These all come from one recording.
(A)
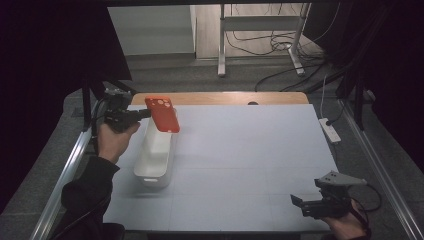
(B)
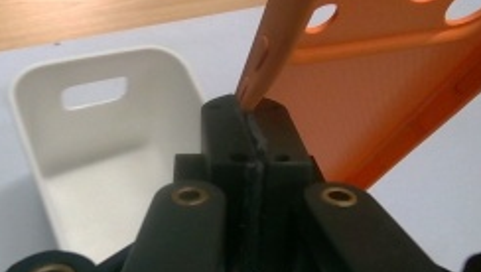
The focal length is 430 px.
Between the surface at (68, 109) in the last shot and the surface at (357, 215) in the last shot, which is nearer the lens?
The surface at (357, 215) in the last shot
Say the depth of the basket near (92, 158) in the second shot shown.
Approx. 29.4 cm
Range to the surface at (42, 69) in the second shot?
Approx. 22.0 cm
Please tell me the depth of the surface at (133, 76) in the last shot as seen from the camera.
Approx. 26.0 cm
